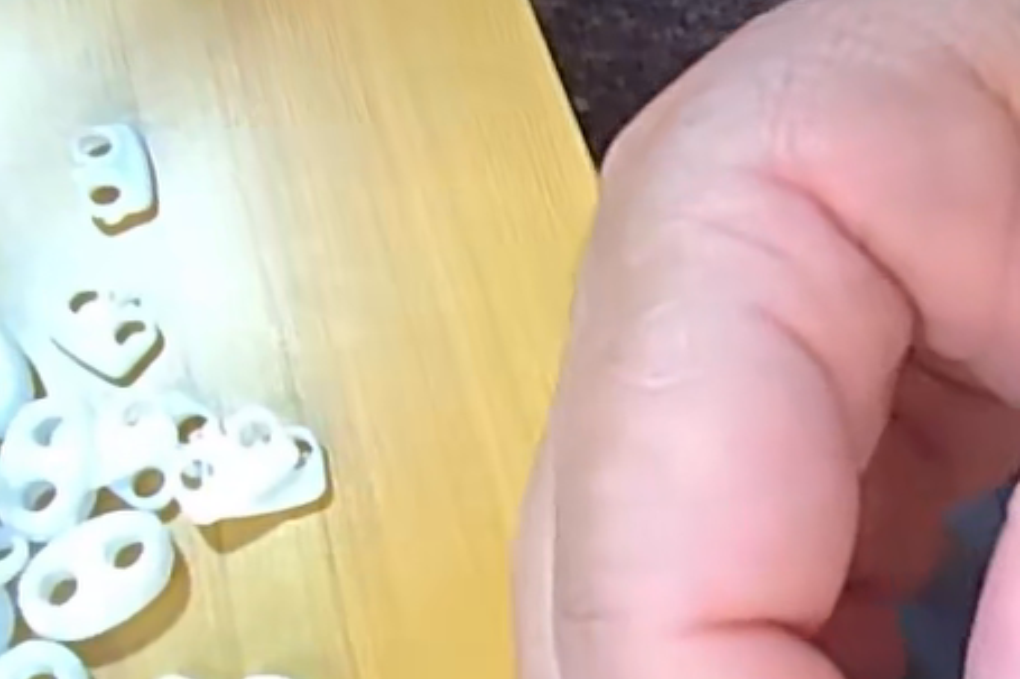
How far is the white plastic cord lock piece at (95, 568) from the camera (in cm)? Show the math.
Endpoints: (22, 617), (171, 536)
Physical size ~ 2.4 cm
Apparent size = sqrt((171 - 22)**2 + (617 - 536)**2) = 170 px
Focal length ~ 1280 px
Distance from the camera = focal length * physical size / apparent size = 1280 * 2.4 / 170 = 18.1 cm
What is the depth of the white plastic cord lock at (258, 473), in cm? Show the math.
Endpoints: (172, 472), (327, 472)
Physical size ~ 2.3 cm
Apparent size = 327 - 172 = 155 px
Distance from the camera = focal length * physical size / apparent size = 1280 * 2.3 / 155 = 19.0 cm
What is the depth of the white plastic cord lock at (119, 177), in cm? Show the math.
Endpoints: (98, 125), (131, 224)
Physical size ~ 1.8 cm
Apparent size = sqrt((131 - 98)**2 + (224 - 125)**2) = 104 px
Distance from the camera = focal length * physical size / apparent size = 1280 * 1.8 / 104 = 22.2 cm
